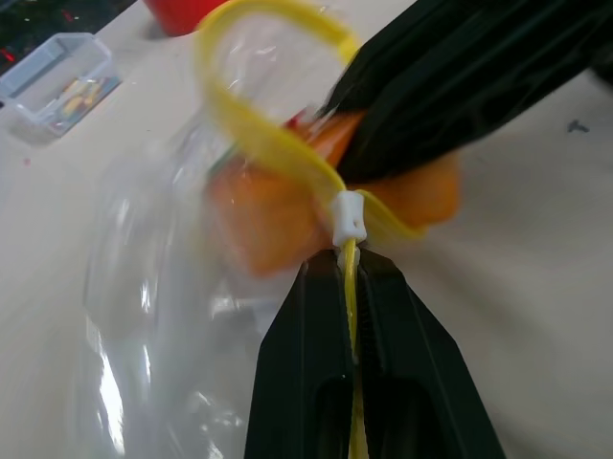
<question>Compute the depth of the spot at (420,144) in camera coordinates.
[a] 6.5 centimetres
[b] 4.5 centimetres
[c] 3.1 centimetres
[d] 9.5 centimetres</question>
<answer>[d]</answer>
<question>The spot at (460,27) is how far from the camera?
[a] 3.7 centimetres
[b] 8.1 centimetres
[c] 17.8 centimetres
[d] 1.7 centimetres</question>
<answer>[b]</answer>
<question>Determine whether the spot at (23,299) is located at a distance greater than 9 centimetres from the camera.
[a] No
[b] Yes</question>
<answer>[b]</answer>
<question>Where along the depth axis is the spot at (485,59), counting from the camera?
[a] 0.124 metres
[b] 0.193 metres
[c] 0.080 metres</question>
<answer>[c]</answer>
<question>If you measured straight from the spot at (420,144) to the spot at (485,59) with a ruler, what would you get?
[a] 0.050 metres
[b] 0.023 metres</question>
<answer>[b]</answer>
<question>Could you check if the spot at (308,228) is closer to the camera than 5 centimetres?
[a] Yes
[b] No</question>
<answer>[b]</answer>
